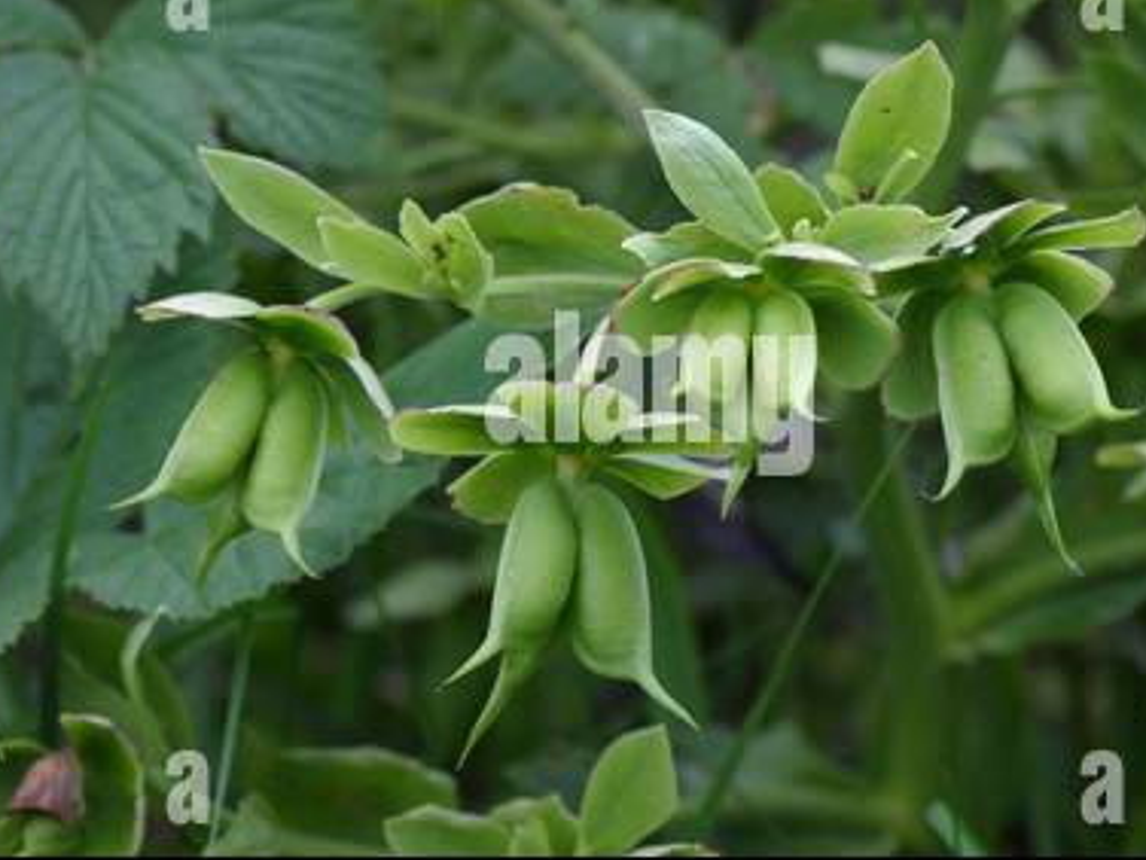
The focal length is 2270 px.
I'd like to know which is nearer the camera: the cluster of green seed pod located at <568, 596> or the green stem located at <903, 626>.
the cluster of green seed pod

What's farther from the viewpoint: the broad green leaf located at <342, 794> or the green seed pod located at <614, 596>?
the broad green leaf

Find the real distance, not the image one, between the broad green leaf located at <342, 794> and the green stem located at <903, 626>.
8.6 cm

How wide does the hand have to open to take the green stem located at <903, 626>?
0.9 cm

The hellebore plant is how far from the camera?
24.0 cm

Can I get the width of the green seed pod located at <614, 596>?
0.8 cm

